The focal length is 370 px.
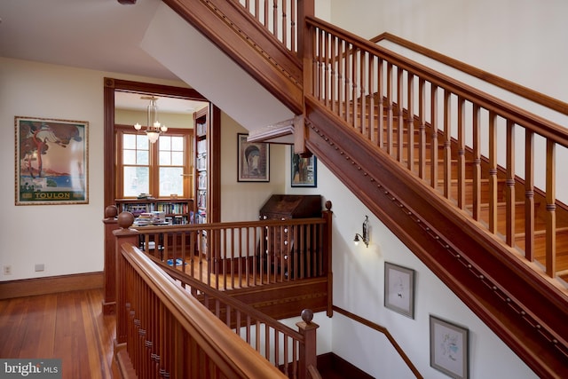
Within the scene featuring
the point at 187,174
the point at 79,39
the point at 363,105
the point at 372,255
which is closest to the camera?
the point at 363,105

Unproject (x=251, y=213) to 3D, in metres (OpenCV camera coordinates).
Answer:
(-0.52, 0.38, 5.85)

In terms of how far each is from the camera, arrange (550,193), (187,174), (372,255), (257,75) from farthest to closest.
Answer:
(187,174)
(372,255)
(257,75)
(550,193)

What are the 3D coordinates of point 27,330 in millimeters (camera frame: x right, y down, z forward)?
(-2346, 1289, 3352)

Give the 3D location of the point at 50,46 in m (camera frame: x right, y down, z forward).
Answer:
(-2.65, -1.62, 4.15)

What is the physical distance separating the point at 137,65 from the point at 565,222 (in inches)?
190

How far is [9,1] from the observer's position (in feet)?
10.3

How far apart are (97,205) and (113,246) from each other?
1.37 m

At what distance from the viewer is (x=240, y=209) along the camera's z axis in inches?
226

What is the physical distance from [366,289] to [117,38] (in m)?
4.12

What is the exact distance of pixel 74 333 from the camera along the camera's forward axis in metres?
3.28

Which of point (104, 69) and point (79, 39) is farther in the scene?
point (104, 69)

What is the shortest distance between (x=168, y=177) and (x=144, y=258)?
680 centimetres

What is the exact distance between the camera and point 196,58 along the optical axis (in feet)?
11.3

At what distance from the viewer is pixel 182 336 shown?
4.38 feet

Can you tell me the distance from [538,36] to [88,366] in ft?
14.0

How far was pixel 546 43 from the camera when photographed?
2.90 metres

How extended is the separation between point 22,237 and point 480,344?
5269 millimetres

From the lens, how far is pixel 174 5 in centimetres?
287

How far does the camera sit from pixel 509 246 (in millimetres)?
1780

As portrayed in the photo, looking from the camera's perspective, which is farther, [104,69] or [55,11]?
[104,69]

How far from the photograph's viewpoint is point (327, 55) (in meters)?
2.89

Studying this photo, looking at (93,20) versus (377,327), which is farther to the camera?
(377,327)
